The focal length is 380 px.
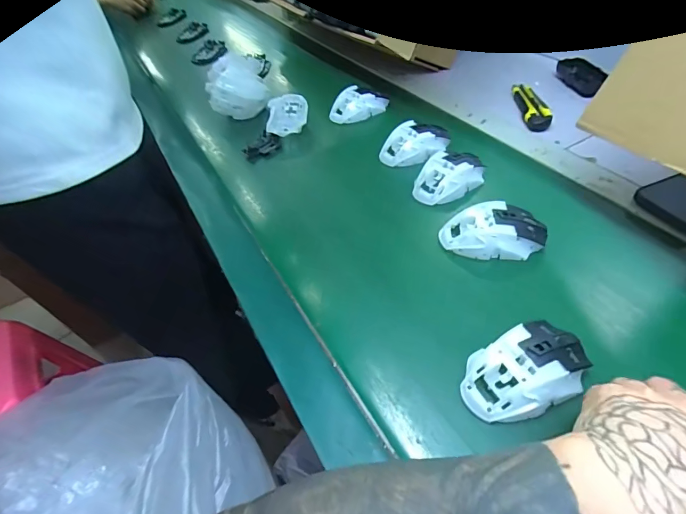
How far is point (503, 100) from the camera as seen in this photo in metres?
0.68

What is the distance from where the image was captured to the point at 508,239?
42.7 centimetres

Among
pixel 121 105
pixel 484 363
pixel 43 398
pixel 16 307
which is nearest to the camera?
pixel 484 363

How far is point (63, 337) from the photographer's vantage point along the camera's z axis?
4.301ft

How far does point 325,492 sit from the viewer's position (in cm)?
24.3

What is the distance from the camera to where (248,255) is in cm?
47.6

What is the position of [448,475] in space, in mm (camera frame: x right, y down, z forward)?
(62, 129, 226)

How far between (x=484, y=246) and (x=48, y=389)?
760 mm

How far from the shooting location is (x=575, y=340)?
347 mm

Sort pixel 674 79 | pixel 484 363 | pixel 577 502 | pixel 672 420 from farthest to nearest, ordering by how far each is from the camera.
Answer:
pixel 674 79, pixel 484 363, pixel 672 420, pixel 577 502

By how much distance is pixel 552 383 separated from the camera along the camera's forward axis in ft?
1.02

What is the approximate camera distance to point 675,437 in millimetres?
208

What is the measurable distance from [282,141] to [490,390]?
50.0 centimetres

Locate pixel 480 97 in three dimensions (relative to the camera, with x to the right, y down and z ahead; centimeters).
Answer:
(24.8, -28.8, 69.2)

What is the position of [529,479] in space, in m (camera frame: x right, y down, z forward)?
(0.101, 0.120, 0.206)

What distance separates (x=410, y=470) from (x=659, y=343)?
1.023 ft

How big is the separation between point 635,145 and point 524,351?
277mm

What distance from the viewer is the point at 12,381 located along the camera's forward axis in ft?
2.44

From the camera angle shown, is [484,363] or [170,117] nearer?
[484,363]

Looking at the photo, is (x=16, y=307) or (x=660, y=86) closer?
(x=660, y=86)

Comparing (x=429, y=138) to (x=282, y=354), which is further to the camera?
(x=429, y=138)

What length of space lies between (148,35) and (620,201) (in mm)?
1511

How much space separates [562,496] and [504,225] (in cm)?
28.9
